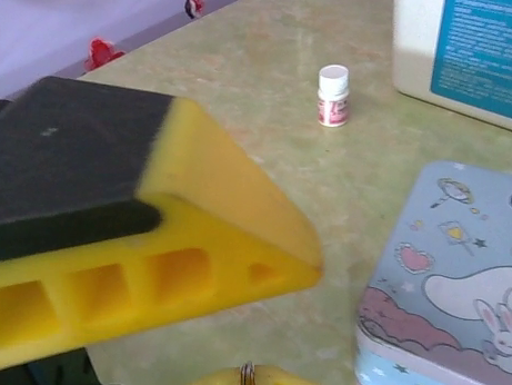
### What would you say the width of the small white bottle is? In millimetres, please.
The small white bottle: about 26 millimeters.

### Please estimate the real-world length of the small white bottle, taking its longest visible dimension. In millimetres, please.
around 55 millimeters

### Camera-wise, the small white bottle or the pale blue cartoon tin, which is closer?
The pale blue cartoon tin, I think.

